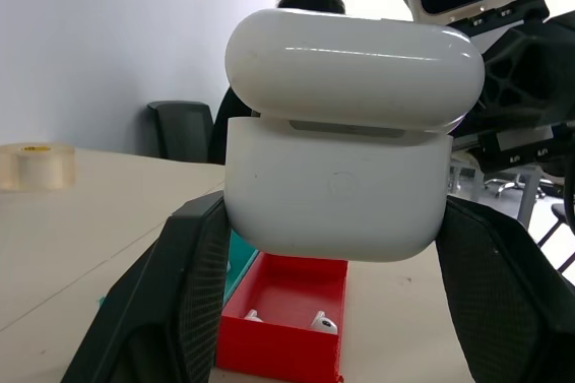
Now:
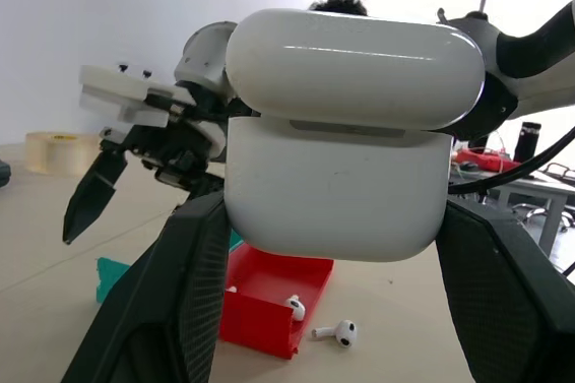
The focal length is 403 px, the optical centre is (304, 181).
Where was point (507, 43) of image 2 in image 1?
moved
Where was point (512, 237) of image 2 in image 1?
on the gripper
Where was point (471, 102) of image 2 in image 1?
on the gripper
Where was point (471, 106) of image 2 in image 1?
on the gripper
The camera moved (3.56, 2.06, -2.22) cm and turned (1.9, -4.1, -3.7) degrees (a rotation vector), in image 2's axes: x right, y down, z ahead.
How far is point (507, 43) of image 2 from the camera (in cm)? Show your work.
Same point in image 1: it moved, so can't triangulate
Depth ≈ 29.6 cm
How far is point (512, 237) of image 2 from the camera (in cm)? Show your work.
Same point in image 1: it moves with the camera, so can't triangulate
Depth ≈ 7.2 cm
